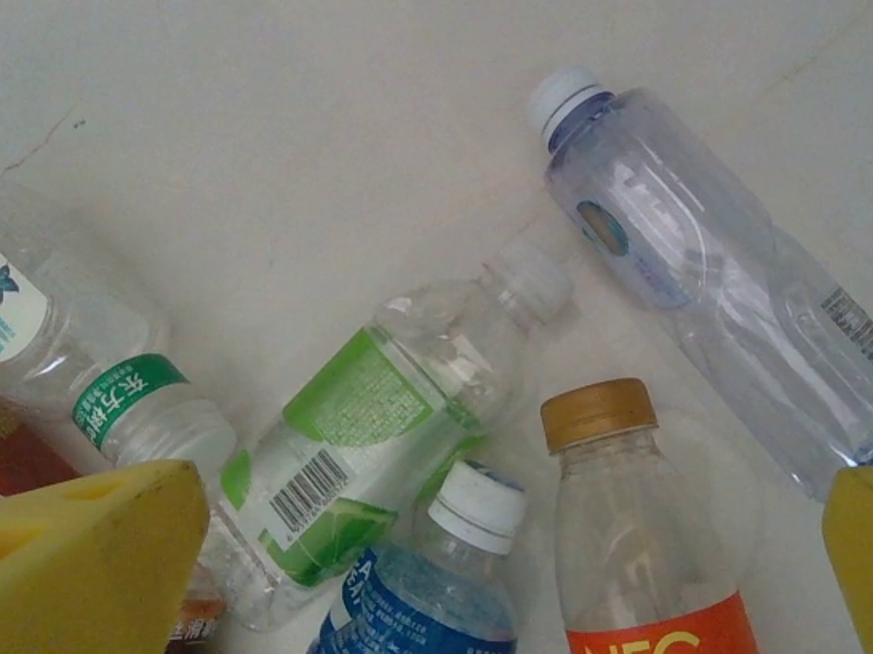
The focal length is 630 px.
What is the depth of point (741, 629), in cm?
18.5
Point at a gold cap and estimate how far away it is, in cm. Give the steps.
Location: (609, 406)
Endpoints: (543, 426), (650, 398)
Size in the image = sqrt((650 - 543)^2 + (426 - 398)^2) = 111 px
Actual size ≈ 3.9 cm
Distance from the camera = focal length * actual size / size in the image = 630 * 3.9 / 111 = 22.1 cm
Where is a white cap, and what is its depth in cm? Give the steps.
Location: (478, 506)
Endpoints: (442, 486), (516, 527)
Size in the image = sqrt((516 - 442)^2 + (527 - 486)^2) = 85 px
Actual size ≈ 2.8 cm
Distance from the camera = focal length * actual size / size in the image = 630 * 2.8 / 85 = 20.8 cm
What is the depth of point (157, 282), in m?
0.297
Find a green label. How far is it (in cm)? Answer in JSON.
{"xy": [127, 382], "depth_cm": 23.8}
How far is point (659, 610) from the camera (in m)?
0.183
